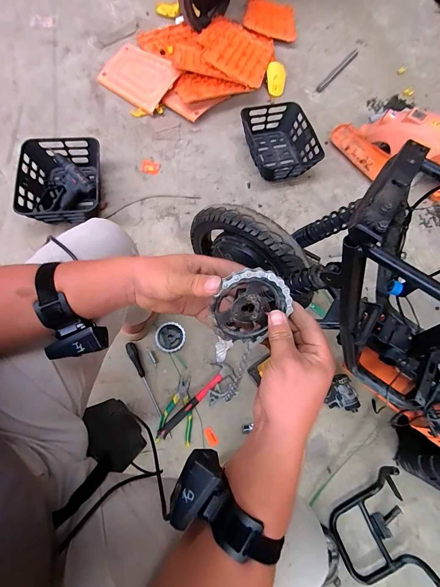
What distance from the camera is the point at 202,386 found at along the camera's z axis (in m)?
0.83

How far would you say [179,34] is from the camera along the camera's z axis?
131.6 cm

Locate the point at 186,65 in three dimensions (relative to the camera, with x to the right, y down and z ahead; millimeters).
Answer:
(-141, -966, 1154)

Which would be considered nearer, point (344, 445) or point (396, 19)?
point (344, 445)

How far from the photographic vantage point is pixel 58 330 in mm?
331

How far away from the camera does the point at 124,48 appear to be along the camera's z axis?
121.0 centimetres

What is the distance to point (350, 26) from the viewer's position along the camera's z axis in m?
1.41

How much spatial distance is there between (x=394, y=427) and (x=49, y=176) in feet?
4.66

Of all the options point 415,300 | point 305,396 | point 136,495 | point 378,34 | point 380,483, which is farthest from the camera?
point 378,34

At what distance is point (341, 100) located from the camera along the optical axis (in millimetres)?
1262

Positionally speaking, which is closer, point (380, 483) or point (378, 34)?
point (380, 483)

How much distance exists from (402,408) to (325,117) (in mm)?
1225

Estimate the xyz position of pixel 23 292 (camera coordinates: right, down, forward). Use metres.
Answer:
(-0.223, -0.001, 0.308)

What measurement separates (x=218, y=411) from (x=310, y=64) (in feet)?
5.24

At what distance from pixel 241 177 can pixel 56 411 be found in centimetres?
98.0

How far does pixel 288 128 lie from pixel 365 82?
0.54m

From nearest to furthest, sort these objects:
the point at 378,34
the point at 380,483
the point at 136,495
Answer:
1. the point at 136,495
2. the point at 380,483
3. the point at 378,34

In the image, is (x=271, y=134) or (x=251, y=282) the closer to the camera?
(x=251, y=282)

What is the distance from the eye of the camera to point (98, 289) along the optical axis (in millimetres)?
319

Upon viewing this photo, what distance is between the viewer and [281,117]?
1.13 metres

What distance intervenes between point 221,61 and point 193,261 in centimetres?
125.1

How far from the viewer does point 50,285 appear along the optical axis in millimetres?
313

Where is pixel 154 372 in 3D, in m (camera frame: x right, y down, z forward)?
(-0.203, 0.244, 0.842)
